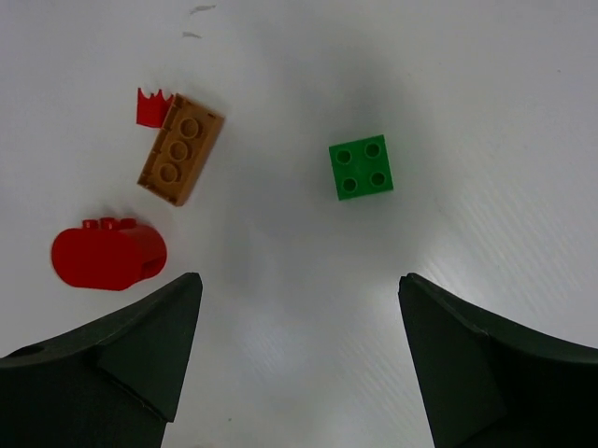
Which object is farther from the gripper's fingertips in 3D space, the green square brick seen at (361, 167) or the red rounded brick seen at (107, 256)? The red rounded brick
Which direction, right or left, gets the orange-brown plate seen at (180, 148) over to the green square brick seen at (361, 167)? Right
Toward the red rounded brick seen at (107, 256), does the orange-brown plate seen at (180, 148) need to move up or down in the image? Down
